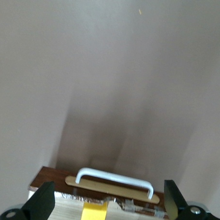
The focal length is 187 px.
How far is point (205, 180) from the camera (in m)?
0.583
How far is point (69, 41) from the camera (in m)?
0.442
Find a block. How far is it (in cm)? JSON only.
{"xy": [94, 216], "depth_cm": 37.8}
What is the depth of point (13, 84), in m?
0.460
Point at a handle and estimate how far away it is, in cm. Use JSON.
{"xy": [114, 176], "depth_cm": 38.7}
